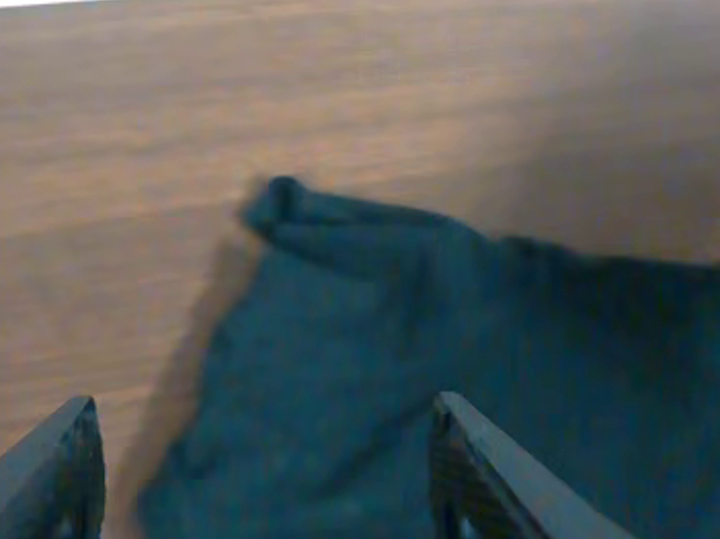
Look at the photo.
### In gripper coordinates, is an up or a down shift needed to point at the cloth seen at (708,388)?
down

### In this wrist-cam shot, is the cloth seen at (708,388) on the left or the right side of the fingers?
right

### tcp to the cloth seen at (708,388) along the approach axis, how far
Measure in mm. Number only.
172

